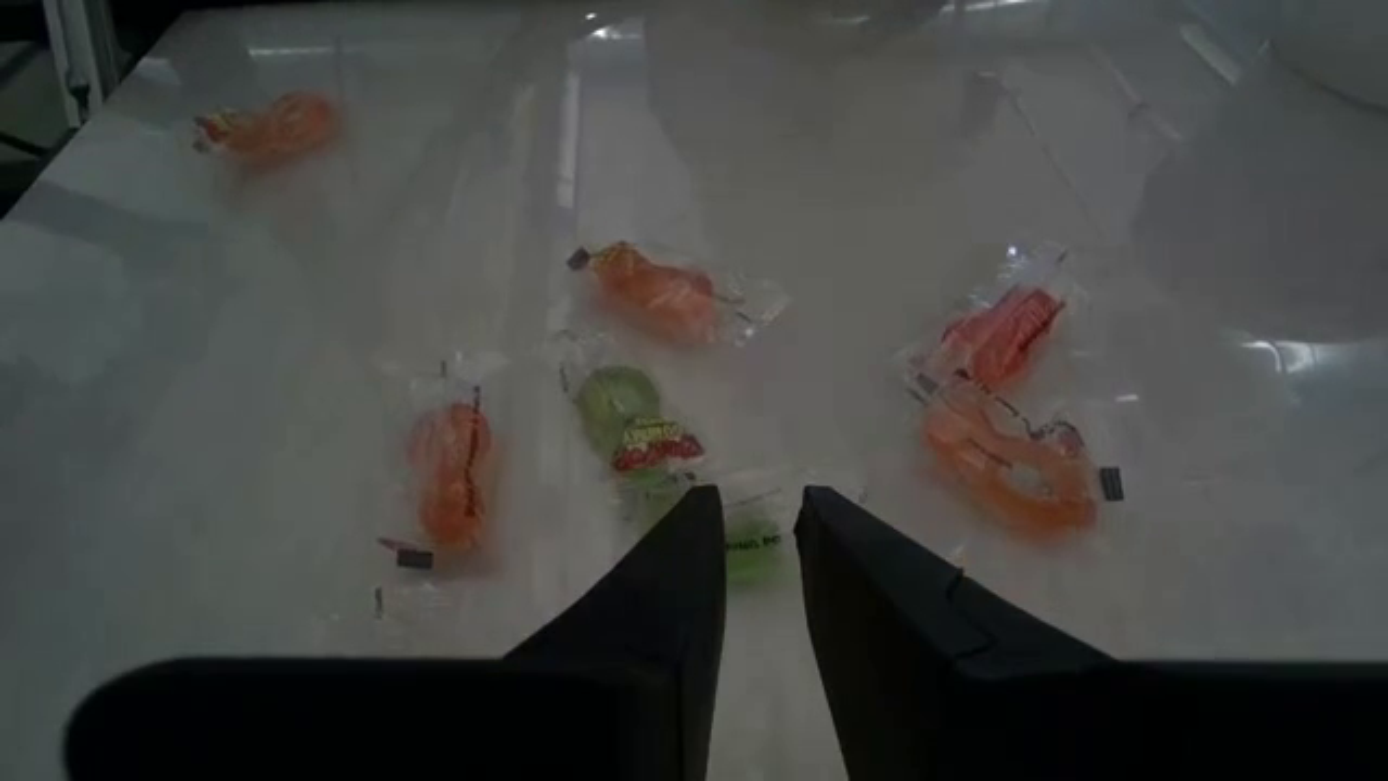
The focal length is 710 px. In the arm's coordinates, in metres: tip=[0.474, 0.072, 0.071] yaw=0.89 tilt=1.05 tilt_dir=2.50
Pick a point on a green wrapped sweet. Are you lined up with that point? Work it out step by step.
Green wrapped sweet: at (619, 413)
Where the gripper would land if lowered vertically: (770, 671)
Offset right in the picture ≈ -0.040 m
Offset up in the picture ≈ 0.075 m
Picture right, in the arm's axes = (cos(yaw), sin(yaw)) = (cos(0.89), sin(0.89)) = (0.629, 0.777)
Picture up, in the arm's axes = (-sin(yaw), cos(yaw)) = (-0.777, 0.629)
Move = offset right × picture right + offset up × picture up = -0.040 × (0.629, 0.777) + 0.075 × (-0.777, 0.629) = (-0.083, 0.016) m
New position = tip + move = (0.474, 0.072) + (-0.083, 0.016) = (0.391, 0.088) m
Distance to move = √((-0.083)² + 0.016²) = 0.085 m
Lined up (within 0.02 m)? 0.085 ≥ 0.02, so no
